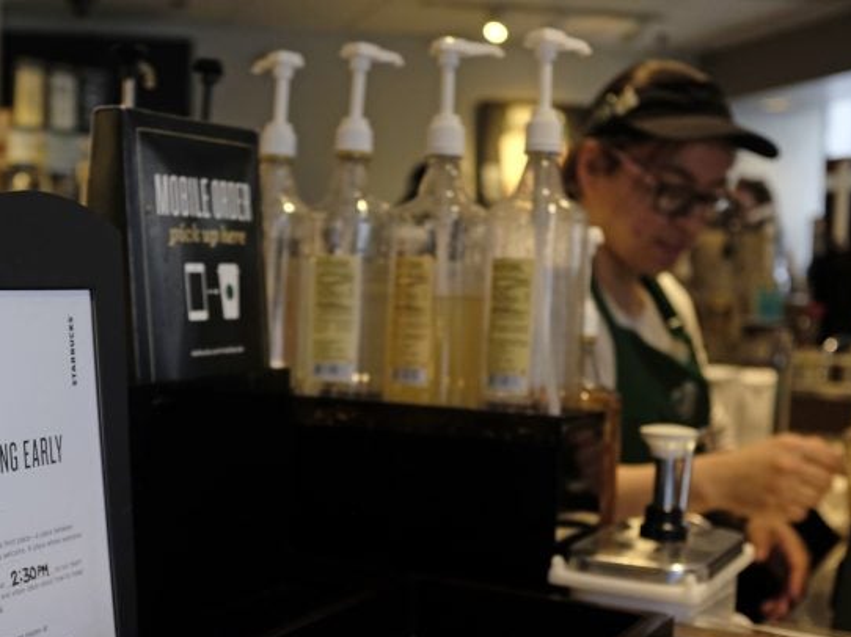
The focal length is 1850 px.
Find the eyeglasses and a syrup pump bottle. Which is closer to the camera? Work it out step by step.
Eyeglasses: pixel (677, 193), depth ~ 234.9 cm
Syrup pump bottle: pixel (536, 264), depth ~ 156.2 cm
Compare the depths: 156.2 < 234.9
Answer: syrup pump bottle
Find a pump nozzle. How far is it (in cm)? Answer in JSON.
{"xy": [544, 105], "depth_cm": 160.4}
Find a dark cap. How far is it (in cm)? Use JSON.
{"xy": [669, 107], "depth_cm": 231.7}
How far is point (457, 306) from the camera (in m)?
1.609
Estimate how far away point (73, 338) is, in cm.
131.3
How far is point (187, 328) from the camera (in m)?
1.477
